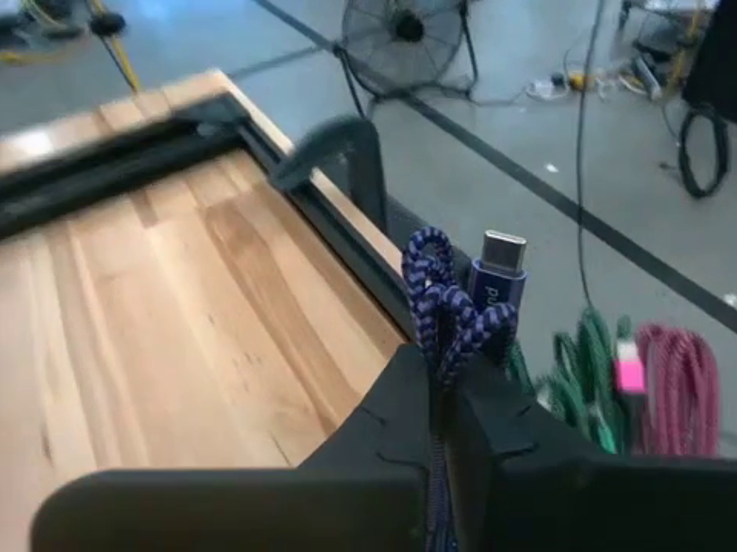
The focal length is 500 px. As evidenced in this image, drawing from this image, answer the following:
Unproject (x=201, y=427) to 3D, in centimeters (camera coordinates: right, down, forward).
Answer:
(-9.2, 8.4, 27.8)

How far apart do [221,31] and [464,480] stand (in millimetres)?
3277

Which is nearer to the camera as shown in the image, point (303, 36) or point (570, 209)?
point (570, 209)

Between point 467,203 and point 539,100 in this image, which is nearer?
point 467,203

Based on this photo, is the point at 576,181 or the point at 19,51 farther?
the point at 19,51

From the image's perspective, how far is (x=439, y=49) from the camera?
2.002 meters

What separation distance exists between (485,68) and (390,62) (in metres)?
0.578

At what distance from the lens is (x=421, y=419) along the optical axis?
70 millimetres

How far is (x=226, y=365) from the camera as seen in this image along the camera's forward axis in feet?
0.997

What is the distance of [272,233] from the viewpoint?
0.383m

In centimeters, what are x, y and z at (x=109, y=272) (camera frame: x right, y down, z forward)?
(-19.0, -0.3, 36.9)

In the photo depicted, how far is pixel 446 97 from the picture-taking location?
2.154 metres

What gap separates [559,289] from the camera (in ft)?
4.517

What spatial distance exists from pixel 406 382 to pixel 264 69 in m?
2.699

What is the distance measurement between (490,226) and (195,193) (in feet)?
4.166

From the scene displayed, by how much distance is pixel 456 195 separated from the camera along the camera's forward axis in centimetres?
169.9

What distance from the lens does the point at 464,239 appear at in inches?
60.92
